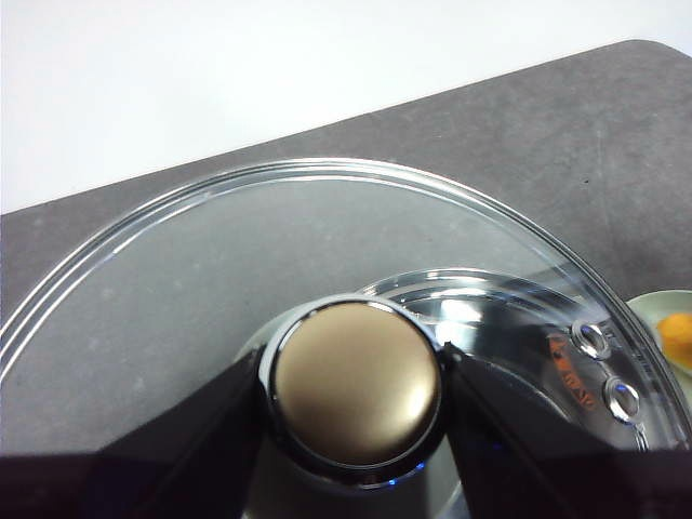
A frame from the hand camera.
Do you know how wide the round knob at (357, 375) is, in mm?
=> 36mm.
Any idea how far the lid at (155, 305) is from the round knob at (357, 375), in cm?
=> 49.9cm.
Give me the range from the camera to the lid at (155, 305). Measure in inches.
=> 21.7in.
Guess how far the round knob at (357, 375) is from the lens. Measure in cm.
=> 10.5cm.
